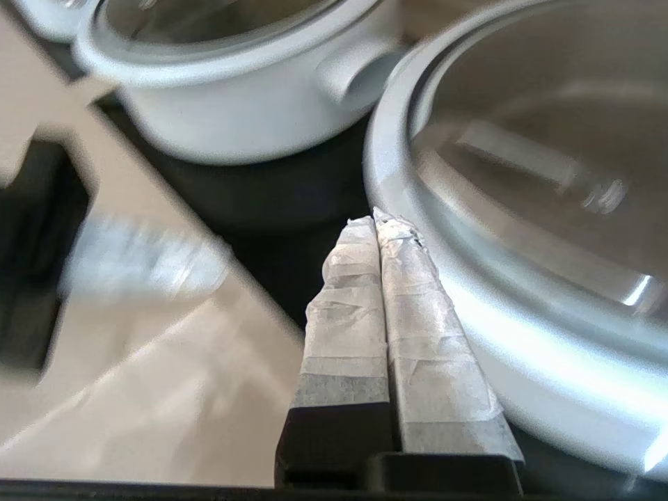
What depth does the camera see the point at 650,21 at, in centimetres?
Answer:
Approximately 31.5 centimetres.
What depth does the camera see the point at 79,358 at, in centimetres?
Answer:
Approximately 35.7 centimetres.
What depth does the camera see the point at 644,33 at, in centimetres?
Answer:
Approximately 32.2 centimetres.
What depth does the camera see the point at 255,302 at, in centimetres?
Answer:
Approximately 35.3 centimetres.
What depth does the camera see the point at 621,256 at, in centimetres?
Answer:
Approximately 29.8 centimetres.
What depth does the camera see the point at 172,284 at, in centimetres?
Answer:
Approximately 20.6 centimetres.
